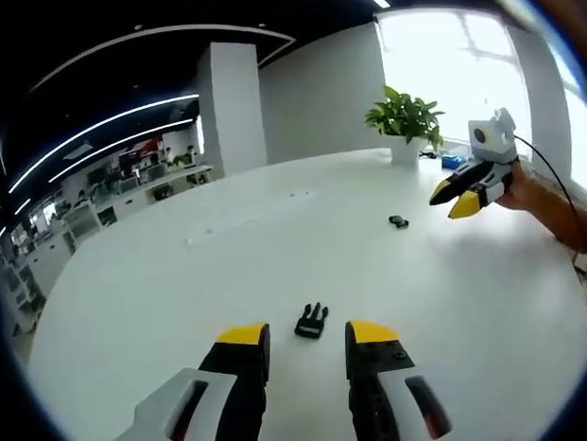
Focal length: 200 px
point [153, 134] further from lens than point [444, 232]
Yes.
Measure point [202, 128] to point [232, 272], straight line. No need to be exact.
2715 millimeters.
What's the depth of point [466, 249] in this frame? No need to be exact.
182 millimeters.
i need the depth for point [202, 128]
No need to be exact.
2298 millimeters.
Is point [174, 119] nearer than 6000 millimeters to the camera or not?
Yes.
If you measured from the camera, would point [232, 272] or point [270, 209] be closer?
Point [232, 272].
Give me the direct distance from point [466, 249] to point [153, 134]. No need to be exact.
5799 millimeters.
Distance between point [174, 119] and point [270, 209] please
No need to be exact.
5251 millimeters.
